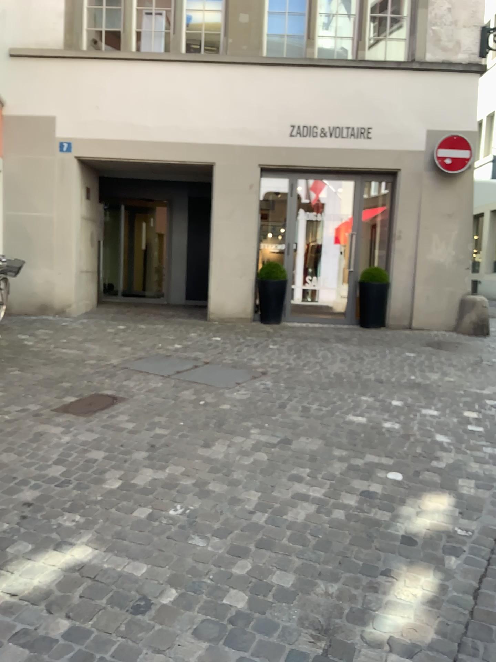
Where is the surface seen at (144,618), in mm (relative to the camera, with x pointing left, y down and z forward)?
(375, 1037, 1991)

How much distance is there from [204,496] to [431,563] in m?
1.15

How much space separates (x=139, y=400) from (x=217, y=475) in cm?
156

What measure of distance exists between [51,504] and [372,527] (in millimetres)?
1584

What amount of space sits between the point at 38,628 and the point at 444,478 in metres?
2.26

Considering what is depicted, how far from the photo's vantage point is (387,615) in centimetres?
203

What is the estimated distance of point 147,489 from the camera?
2.95m

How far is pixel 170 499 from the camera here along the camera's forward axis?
2.85 meters

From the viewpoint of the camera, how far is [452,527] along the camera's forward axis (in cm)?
268

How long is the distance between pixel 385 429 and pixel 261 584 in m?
2.03

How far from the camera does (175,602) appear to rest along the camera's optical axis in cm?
207

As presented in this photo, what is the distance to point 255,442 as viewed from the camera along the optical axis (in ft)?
12.1

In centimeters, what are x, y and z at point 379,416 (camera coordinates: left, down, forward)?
(-100, 67, 426)

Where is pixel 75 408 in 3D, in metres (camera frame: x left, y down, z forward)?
(1.33, 0.61, 4.23)

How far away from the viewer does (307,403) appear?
15.0 ft

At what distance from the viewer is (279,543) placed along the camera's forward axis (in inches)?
97.8

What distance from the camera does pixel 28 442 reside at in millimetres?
3557
